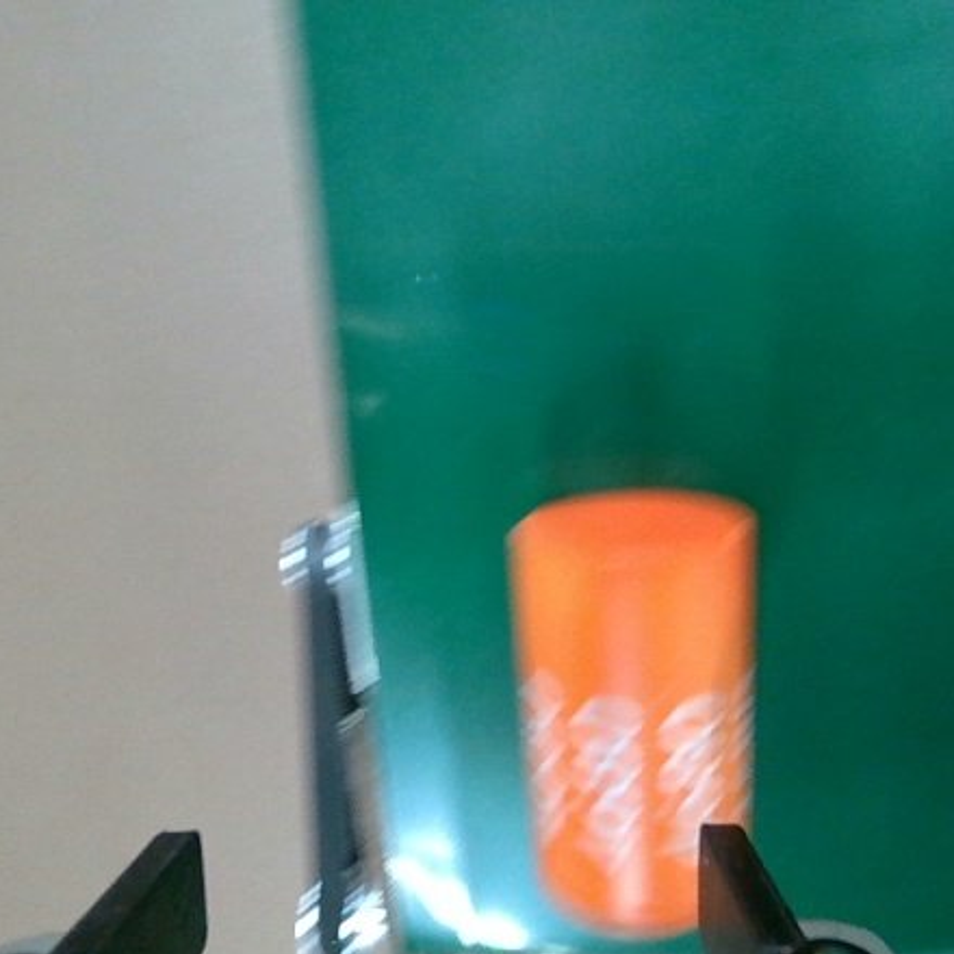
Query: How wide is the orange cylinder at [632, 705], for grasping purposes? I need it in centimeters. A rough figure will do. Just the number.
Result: 5
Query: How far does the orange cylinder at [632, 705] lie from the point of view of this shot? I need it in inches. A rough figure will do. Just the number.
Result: 7
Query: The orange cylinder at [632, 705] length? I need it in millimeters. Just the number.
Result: 99
